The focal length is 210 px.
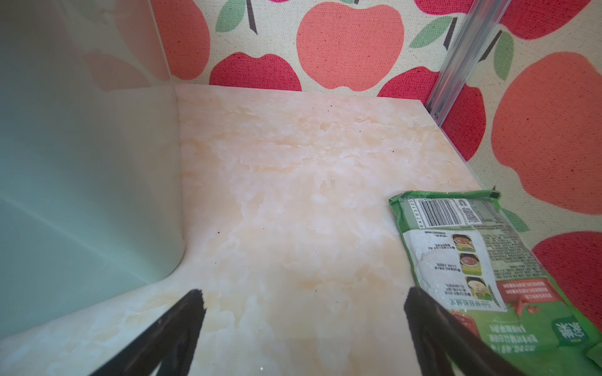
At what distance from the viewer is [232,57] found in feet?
1.27

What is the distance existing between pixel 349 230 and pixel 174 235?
153 mm

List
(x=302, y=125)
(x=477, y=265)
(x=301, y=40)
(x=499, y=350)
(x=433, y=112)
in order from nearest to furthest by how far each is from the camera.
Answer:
(x=499, y=350) → (x=477, y=265) → (x=302, y=125) → (x=301, y=40) → (x=433, y=112)

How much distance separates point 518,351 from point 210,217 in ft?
0.86

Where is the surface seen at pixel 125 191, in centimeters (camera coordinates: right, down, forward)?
(-9.4, 0.6, 11.0)

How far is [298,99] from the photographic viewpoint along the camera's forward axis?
0.38 metres

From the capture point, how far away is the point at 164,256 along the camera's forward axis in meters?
0.16

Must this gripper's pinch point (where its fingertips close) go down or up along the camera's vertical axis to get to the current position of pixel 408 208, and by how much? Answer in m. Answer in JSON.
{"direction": "up", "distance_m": 0.023}

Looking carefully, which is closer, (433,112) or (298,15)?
(298,15)

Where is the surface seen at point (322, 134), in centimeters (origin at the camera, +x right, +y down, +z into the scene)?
(2.6, -6.2, 31.3)

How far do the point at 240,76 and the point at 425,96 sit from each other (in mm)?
376

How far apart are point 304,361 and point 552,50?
40.7 centimetres

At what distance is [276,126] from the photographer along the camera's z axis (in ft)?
1.05

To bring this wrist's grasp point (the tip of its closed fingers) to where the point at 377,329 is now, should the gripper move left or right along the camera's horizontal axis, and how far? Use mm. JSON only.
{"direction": "right", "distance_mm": 55}

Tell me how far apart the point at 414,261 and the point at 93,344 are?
244 mm

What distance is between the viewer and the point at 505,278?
0.17m

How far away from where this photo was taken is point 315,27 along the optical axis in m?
0.36

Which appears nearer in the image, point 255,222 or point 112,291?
point 112,291

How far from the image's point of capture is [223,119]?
0.32 metres

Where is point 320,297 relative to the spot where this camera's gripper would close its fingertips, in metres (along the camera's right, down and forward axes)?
(0.013, 0.038, 0.074)

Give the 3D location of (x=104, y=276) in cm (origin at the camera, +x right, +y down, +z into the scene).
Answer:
(-12.7, 5.8, 13.3)

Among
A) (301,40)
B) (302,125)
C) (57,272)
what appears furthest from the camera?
(301,40)

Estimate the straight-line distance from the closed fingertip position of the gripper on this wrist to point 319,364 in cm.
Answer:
8.1

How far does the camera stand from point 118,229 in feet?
0.38

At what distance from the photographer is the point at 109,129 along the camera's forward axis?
94mm

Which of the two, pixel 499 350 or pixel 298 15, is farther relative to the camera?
pixel 298 15

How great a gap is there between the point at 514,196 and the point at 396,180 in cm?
17.7
